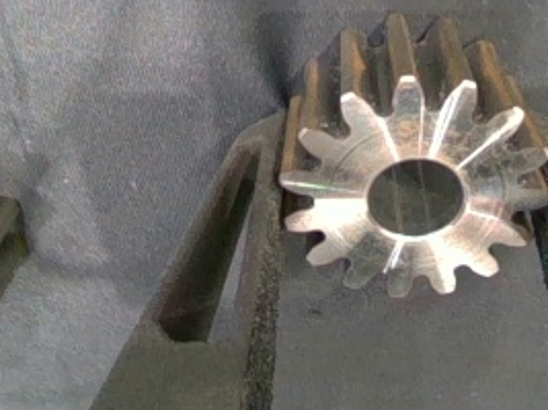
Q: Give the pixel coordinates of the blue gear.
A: I don't see the blue gear anywhere in the frame.
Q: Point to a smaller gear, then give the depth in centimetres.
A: (409, 183), 11cm
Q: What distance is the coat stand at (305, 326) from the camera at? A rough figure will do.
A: I can't spot any coat stand.
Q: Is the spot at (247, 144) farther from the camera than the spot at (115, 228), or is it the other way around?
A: The spot at (115, 228)
